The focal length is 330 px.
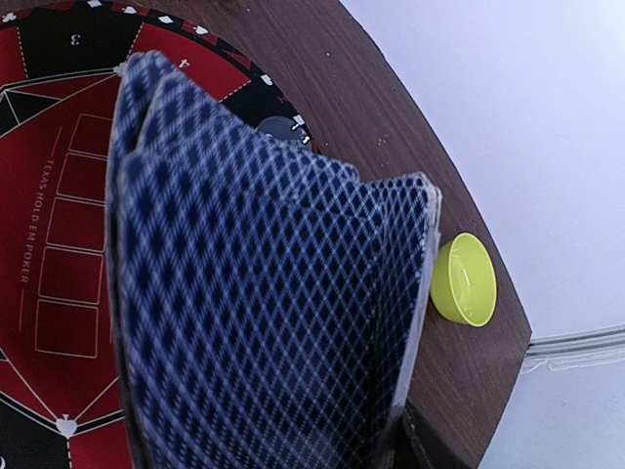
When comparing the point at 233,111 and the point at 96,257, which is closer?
the point at 96,257

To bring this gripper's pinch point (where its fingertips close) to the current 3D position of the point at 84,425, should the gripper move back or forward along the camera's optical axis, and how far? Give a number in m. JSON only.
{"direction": "forward", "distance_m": 0.066}

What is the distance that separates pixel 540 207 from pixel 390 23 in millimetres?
385

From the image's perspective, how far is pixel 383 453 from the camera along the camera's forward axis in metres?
0.076

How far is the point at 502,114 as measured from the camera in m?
0.427

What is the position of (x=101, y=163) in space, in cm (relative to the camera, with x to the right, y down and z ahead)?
(-16.6, -5.2, 21.4)

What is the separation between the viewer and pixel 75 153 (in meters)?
0.203

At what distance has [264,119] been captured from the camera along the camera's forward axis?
31.0 cm

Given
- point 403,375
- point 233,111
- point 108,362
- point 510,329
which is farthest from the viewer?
point 510,329

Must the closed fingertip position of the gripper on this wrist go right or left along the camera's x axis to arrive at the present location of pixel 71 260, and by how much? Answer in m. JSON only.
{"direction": "left", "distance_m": 0.172}

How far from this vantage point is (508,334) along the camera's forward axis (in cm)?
48.3

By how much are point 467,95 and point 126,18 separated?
46.9cm

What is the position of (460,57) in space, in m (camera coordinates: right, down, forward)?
(0.216, -0.263, 0.422)

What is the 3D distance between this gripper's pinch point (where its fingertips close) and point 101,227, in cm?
20.1

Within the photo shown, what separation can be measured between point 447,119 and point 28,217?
1.804 feet

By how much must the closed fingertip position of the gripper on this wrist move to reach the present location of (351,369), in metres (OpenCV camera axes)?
(0.008, -0.016, -0.004)

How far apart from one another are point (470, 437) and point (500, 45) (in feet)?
1.819

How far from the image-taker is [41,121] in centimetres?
18.9

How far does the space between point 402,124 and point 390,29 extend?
0.573 feet

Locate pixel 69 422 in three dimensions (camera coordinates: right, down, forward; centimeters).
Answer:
(-16.6, 12.8, 15.3)

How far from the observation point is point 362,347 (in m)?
0.090

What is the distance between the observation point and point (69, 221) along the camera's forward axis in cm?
19.1

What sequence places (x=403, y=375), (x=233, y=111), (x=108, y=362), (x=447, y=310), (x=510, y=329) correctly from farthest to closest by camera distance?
(x=510, y=329), (x=447, y=310), (x=233, y=111), (x=108, y=362), (x=403, y=375)

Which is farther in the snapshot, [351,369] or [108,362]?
[108,362]

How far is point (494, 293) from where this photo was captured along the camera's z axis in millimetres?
381

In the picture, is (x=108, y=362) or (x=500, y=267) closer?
(x=108, y=362)

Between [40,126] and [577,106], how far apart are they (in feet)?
1.998
